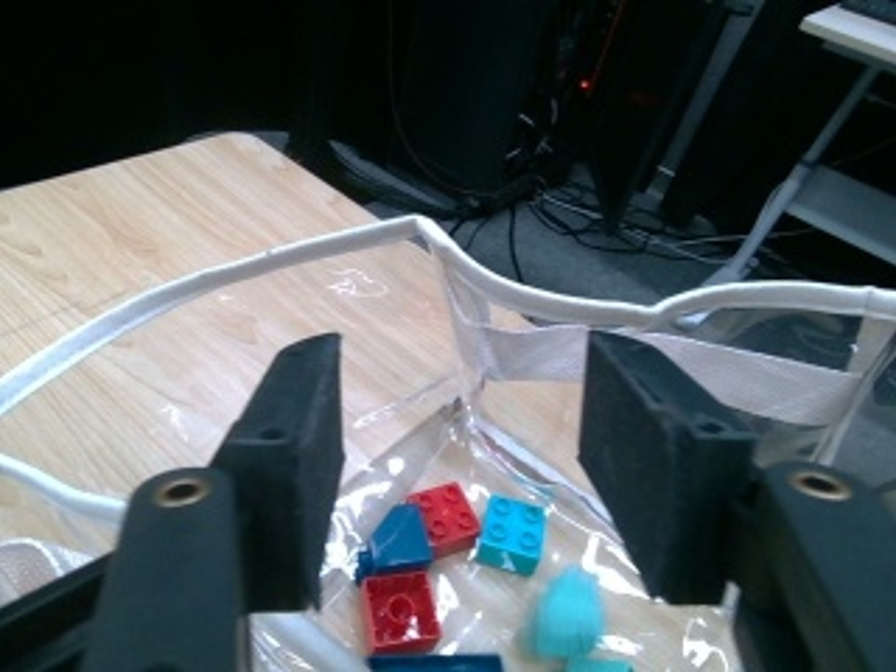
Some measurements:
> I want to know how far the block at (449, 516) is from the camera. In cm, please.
32.0 centimetres
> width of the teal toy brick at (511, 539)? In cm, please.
3.1 centimetres
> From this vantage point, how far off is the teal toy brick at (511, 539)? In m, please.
0.314 metres
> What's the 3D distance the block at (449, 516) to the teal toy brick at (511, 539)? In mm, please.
33 millimetres
